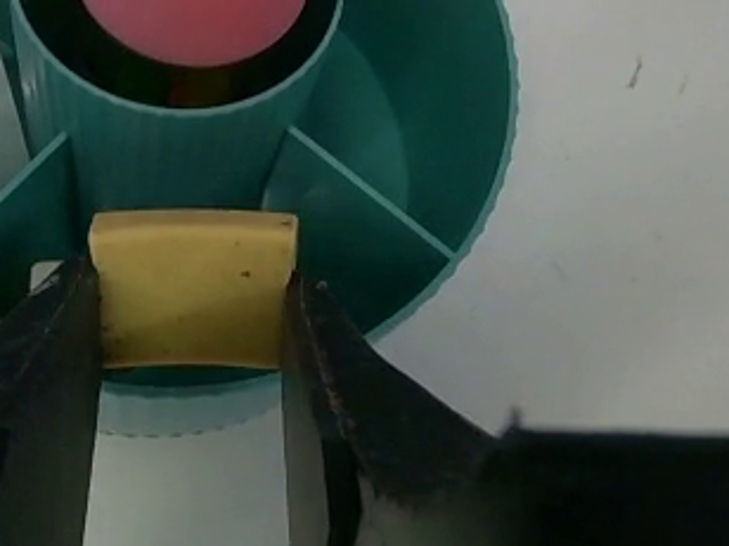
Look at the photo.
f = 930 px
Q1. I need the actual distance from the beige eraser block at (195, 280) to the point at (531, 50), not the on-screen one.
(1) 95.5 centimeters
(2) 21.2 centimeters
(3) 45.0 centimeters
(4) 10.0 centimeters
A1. 2

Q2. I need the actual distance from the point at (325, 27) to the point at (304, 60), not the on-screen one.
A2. 0.9 centimeters

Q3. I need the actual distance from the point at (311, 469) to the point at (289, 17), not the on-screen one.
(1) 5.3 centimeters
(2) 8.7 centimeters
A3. 2

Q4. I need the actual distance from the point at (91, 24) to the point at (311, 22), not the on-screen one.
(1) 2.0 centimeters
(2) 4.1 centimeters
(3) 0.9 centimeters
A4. 2

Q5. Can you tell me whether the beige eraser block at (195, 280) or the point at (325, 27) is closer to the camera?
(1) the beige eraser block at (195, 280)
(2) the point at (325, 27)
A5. 1

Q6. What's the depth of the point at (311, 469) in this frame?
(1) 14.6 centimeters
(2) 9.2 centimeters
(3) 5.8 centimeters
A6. 2

